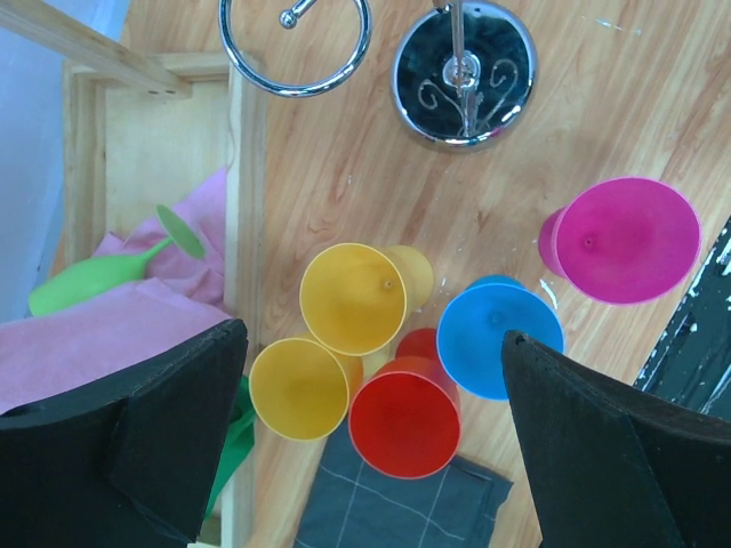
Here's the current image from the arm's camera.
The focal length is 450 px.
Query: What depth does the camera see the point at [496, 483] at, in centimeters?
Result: Roughly 45.9 cm.
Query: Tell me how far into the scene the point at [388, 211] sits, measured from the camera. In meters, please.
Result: 0.486 m from the camera.
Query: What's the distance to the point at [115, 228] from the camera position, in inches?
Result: Close to 22.4 in.
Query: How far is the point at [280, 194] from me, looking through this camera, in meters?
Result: Looks like 0.516 m.
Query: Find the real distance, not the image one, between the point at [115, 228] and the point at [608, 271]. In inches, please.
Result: Best guess: 22.2 in.
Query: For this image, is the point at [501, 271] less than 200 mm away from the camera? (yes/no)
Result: no
